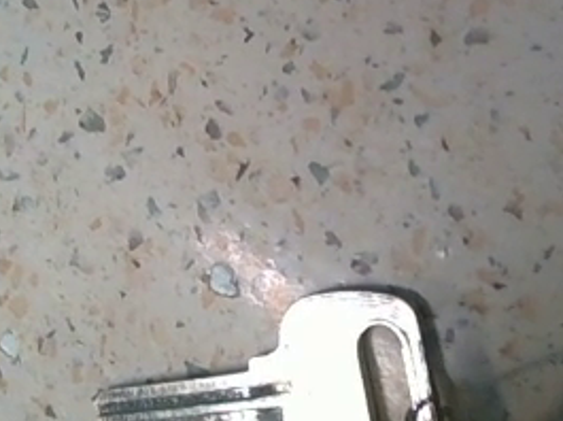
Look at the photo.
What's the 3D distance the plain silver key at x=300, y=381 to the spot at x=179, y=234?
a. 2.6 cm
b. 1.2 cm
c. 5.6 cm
a.
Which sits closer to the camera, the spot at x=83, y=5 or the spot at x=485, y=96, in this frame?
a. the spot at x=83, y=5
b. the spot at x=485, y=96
b.
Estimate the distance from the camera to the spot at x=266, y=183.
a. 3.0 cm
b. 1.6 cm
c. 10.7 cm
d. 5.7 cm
c.
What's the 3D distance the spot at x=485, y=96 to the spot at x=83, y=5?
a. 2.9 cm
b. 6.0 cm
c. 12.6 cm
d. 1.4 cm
b.
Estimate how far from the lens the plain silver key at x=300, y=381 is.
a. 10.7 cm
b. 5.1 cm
a.
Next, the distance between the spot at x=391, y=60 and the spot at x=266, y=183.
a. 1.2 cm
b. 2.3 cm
b.
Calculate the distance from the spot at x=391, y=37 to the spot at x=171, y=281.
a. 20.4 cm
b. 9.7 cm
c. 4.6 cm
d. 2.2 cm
c.
